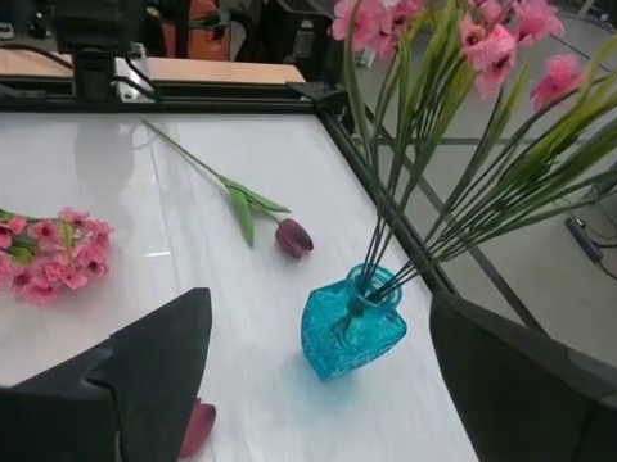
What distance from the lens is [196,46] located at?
1.980 metres

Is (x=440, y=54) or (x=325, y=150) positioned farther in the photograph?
(x=325, y=150)

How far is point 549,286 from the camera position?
1915 mm

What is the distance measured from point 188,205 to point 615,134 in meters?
0.429

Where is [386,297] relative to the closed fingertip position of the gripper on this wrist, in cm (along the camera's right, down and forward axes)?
(5.7, 3.4, 22.4)

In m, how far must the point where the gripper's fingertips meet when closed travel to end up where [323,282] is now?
0.378

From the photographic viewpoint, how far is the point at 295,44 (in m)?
2.189

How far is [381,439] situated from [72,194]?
42.9 cm

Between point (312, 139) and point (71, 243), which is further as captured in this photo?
point (312, 139)

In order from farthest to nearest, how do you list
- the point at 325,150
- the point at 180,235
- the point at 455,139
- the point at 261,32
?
the point at 455,139
the point at 261,32
the point at 325,150
the point at 180,235

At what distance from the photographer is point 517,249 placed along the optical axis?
2048 mm

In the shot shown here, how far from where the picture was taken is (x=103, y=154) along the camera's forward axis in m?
0.538

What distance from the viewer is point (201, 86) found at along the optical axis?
2.264 feet

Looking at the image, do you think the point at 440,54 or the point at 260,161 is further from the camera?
the point at 260,161

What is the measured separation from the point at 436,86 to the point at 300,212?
1.063 feet

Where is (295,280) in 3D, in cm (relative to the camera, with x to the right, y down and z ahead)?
(-1.7, 5.7, 47.7)

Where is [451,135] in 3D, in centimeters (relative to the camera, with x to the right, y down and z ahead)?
(92.1, -62.0, 273.6)

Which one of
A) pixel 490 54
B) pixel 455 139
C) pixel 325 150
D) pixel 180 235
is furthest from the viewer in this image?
pixel 455 139

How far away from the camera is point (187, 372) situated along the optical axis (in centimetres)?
8.4

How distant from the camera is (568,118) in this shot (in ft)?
0.752

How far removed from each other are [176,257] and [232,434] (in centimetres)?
19.8

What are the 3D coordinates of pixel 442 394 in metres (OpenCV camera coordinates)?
(0.135, 0.166, 0.426)

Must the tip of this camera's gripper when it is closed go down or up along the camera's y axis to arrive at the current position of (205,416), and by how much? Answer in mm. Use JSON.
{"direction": "down", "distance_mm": 128}

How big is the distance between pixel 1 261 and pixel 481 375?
0.396 meters

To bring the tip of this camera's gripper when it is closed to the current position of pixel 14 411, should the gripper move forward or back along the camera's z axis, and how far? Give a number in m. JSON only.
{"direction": "back", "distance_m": 0.073}

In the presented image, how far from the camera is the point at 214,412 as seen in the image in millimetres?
330

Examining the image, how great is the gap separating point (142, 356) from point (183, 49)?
84.67 inches
